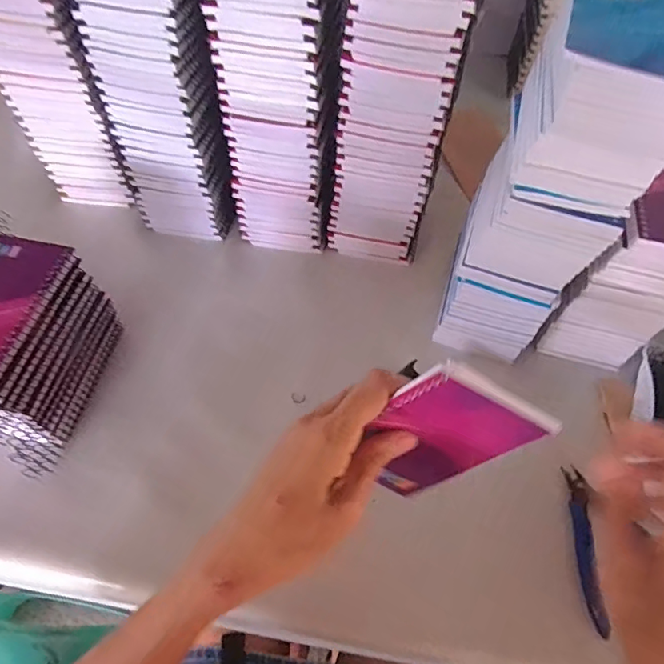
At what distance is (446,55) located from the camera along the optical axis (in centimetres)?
37.3

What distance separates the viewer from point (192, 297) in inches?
20.85

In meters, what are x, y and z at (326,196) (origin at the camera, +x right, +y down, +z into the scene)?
(-0.005, -0.136, 0.504)

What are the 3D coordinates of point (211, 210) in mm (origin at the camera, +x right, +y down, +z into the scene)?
(-127, -127, 529)

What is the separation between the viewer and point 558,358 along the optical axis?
1.642 ft

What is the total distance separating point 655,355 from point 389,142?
30.9 cm

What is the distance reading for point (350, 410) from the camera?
0.272 m

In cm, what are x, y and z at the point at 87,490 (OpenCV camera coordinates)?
(-20.3, 13.2, 41.6)

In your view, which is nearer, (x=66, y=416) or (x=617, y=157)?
(x=617, y=157)

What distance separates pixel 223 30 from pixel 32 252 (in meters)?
0.234

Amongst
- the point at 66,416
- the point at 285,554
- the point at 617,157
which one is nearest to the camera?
the point at 285,554

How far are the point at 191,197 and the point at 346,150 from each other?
0.573ft

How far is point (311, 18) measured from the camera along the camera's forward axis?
1.242 feet

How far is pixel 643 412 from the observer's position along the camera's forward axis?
1.485 ft

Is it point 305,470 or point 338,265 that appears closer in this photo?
point 305,470

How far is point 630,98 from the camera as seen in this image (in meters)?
0.285

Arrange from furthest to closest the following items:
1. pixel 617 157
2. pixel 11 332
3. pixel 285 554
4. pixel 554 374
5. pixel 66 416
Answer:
pixel 554 374
pixel 66 416
pixel 11 332
pixel 617 157
pixel 285 554

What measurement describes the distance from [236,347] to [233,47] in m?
0.264

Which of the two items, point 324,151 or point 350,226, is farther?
point 350,226

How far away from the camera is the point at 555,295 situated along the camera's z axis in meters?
0.412

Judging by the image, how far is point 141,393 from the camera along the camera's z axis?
0.451m

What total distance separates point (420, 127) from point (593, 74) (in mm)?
163

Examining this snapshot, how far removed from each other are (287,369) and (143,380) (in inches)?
5.35
